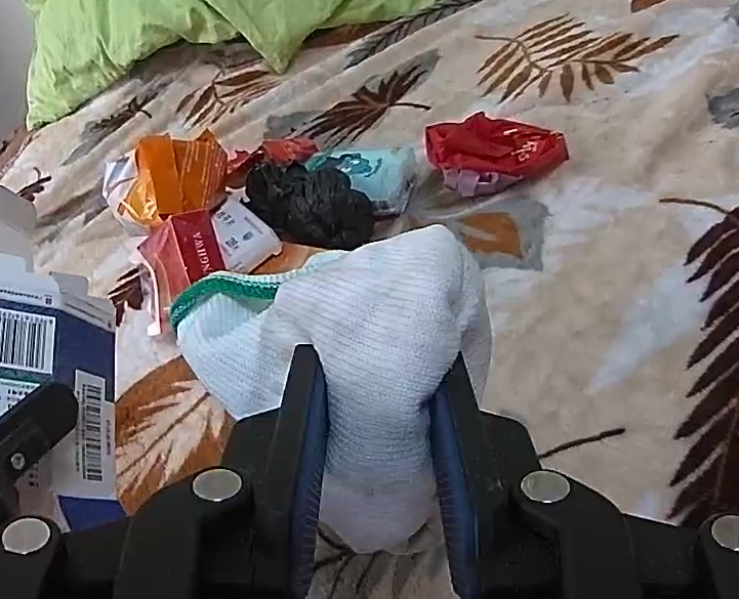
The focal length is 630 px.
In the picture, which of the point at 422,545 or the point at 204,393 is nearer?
the point at 422,545

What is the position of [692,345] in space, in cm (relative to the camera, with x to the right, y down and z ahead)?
(12.9, 2.3, 23.1)

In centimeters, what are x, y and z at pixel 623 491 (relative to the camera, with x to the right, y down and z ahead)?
(8.9, 7.1, 20.4)

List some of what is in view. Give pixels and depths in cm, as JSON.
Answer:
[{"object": "green cuff", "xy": [228, 287], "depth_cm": 15.9}]

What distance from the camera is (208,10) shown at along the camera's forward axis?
1.987 feet

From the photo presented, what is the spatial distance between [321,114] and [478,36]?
0.523ft

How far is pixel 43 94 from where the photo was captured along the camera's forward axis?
78.1 centimetres

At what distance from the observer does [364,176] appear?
37.6 cm

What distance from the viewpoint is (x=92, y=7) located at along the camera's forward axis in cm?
67.7

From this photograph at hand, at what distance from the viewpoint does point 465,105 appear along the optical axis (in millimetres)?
440

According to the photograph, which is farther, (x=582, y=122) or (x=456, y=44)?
(x=456, y=44)

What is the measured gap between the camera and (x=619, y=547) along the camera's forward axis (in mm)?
71

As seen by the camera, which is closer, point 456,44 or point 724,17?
point 724,17

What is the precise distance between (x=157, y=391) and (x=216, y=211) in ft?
0.385

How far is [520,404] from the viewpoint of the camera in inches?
9.84

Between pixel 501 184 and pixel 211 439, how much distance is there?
21.2 cm

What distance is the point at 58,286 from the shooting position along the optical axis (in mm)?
210

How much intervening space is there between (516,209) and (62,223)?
43.5 centimetres
